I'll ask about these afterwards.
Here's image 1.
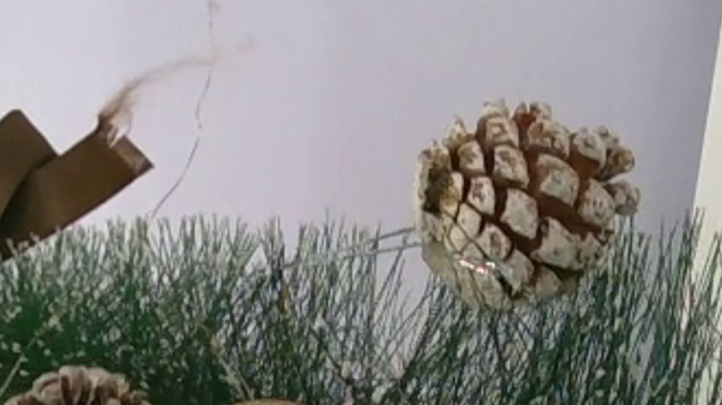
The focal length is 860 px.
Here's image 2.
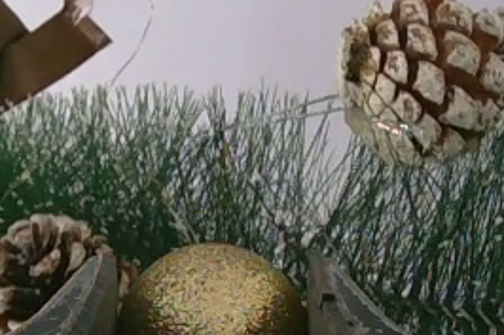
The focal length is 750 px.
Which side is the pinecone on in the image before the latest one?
right
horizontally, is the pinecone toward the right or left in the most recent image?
right
